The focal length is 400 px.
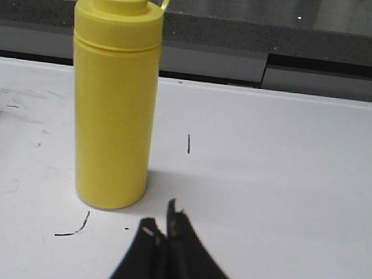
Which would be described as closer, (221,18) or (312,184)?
(312,184)

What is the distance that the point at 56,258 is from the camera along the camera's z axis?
0.942 feet

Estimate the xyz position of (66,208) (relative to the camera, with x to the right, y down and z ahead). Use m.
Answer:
(-0.101, 0.058, 0.330)

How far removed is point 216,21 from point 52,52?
0.765ft

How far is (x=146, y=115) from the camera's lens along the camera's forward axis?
0.300m

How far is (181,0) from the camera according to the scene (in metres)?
0.574

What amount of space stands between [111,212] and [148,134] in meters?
0.075

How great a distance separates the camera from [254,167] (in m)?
0.422

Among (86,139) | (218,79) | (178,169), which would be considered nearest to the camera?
(86,139)

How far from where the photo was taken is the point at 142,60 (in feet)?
0.876

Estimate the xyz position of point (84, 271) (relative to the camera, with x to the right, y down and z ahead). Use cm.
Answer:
(-7.3, 9.4, 28.3)

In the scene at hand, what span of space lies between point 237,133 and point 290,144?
61 mm

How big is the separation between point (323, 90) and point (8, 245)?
47.0 cm

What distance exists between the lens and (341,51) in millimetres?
542

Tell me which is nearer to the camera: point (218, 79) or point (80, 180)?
point (80, 180)

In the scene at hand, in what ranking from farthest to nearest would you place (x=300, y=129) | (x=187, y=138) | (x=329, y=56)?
(x=329, y=56) → (x=300, y=129) → (x=187, y=138)

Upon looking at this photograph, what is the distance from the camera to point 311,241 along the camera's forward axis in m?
0.342

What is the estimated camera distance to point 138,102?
0.933ft

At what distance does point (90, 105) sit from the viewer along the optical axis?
0.922 feet

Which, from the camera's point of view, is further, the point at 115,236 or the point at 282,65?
the point at 282,65

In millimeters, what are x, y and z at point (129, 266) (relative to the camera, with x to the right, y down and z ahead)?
(-12, 27, 84)

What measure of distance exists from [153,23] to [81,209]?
166mm

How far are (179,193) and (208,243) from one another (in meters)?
0.062
